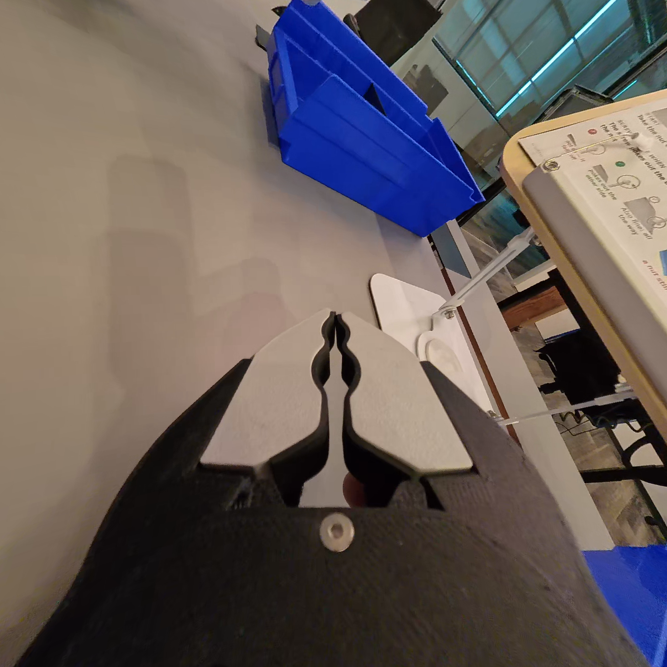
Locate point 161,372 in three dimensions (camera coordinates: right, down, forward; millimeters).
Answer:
(-95, 22, 161)

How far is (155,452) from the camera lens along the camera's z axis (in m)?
0.068

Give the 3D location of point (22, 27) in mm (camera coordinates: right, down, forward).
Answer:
(-222, -218, 206)

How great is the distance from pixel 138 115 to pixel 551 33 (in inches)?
268.13

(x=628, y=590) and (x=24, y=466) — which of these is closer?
(x=24, y=466)

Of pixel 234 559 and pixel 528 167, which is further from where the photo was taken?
pixel 528 167

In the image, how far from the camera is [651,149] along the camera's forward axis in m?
0.228

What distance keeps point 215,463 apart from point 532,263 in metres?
5.732

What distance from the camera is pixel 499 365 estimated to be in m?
0.436

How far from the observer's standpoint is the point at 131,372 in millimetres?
153

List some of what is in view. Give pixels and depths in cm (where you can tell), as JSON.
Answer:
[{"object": "grey table", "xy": [142, 211], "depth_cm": 19.8}, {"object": "tilted instruction board", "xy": [604, 211]}]

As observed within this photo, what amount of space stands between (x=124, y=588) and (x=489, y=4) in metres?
6.393

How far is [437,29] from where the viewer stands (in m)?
4.043

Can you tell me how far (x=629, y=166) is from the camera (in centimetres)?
22.6

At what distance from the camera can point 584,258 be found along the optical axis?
0.195 meters

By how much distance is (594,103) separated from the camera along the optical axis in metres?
0.917

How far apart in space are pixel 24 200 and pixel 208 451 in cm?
19.5

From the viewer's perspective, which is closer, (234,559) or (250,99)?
(234,559)
